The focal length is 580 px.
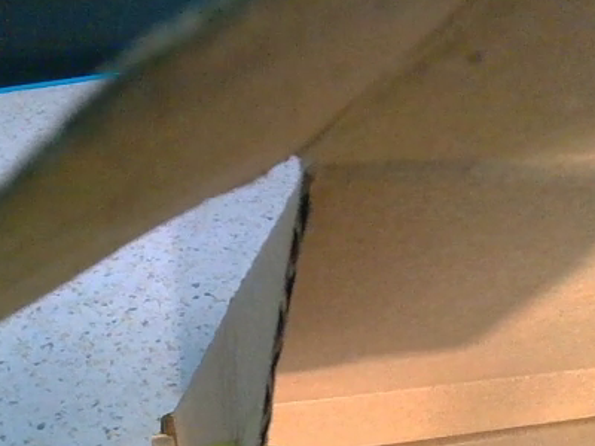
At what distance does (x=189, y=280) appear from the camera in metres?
0.313

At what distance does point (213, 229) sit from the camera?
1.150ft

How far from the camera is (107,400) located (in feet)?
0.799

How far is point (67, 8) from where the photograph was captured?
470 mm

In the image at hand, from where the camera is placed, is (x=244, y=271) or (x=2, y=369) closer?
(x=2, y=369)

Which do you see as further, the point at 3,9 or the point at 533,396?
the point at 3,9

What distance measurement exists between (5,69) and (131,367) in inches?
12.92

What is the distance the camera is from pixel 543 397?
0.777 feet

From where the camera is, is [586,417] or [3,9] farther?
[3,9]

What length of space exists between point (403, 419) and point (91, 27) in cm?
42.1

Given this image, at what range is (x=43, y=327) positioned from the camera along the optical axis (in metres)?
0.269

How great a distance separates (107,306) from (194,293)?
0.150ft

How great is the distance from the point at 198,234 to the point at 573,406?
8.32 inches

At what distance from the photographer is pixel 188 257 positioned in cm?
32.6

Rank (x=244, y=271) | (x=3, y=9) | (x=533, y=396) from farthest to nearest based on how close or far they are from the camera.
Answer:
(x=3, y=9)
(x=244, y=271)
(x=533, y=396)

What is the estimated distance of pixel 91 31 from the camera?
49.2 centimetres

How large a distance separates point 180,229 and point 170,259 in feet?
0.091

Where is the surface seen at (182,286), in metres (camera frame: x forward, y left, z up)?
(0.308, 0.062, -0.034)

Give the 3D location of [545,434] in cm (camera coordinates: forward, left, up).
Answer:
(25.5, -10.7, -9.2)

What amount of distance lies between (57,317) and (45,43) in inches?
11.57

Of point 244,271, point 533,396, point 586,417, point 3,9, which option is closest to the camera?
point 533,396

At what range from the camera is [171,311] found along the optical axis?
0.292 m

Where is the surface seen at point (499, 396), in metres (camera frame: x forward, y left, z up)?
(0.226, -0.077, -0.067)
